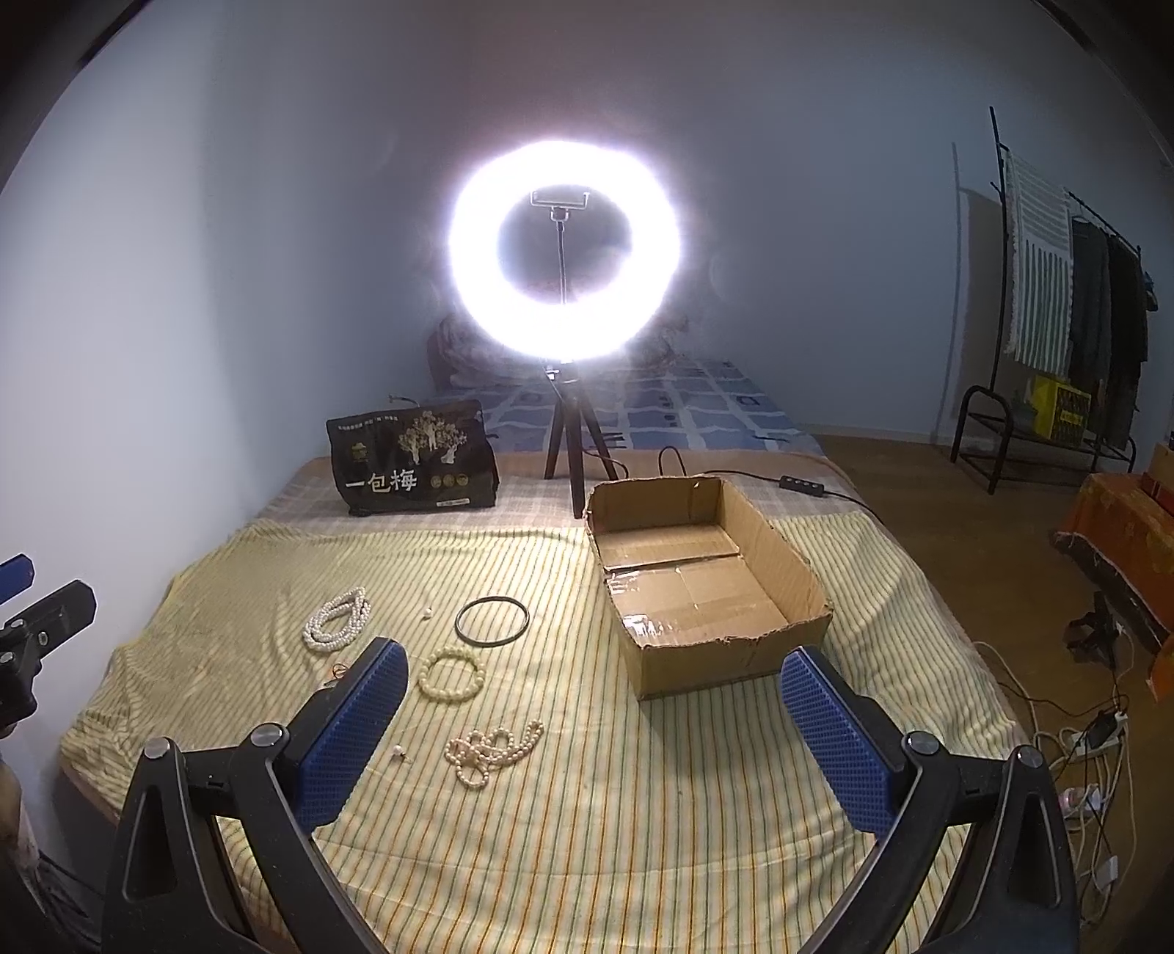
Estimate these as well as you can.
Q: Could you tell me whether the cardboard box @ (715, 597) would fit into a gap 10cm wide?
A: no
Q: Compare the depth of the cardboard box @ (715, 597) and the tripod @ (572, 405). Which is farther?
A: the tripod
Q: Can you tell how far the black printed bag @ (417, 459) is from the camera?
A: roughly 23.0in
